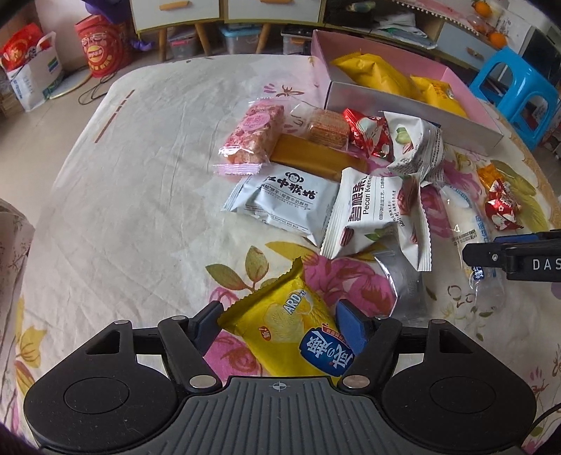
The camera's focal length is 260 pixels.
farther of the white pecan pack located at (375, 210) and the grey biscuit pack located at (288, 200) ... grey biscuit pack
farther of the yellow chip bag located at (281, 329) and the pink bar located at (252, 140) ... pink bar
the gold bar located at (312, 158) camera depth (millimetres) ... 222
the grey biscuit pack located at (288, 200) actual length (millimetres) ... 77
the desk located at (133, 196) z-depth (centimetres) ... 20
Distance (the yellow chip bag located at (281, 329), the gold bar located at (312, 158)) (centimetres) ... 15
